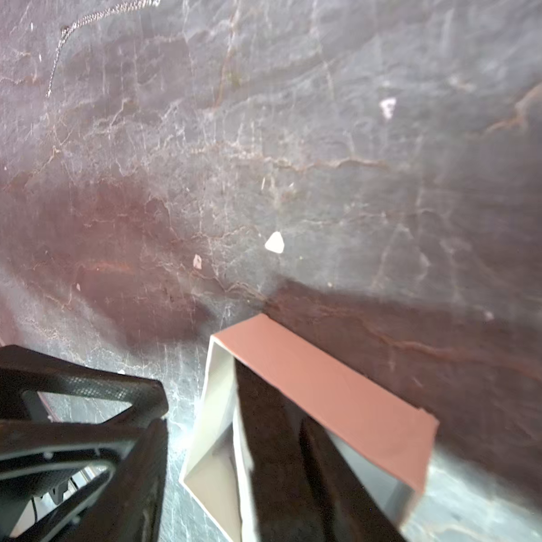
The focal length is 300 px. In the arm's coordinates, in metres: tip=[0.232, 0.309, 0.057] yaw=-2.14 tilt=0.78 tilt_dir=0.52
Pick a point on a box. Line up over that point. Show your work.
Box: pixel (316, 376)
Where the gripper would land: (302, 382)
Error right in the picture ≈ 0.013 m
Error up in the picture ≈ 0.013 m
Picture right, in the arm's axes = (cos(yaw), sin(yaw)) = (cos(-2.14), sin(-2.14)) = (-0.539, -0.842)
Picture up, in the arm's axes = (-sin(yaw), cos(yaw)) = (0.842, -0.539)
Move = error right · picture right + error up · picture up = 0.013 · (-0.539, -0.842) + 0.013 · (0.842, -0.539) = (0.004, -0.018) m
Goal = tip + move = (0.232, 0.309) + (0.004, -0.018) = (0.236, 0.291) m
Length of the move = √(0.004² + (-0.018)²) = 0.018 m
Lined up already (within 0.02 m)? 0.018 < 0.02, so yes
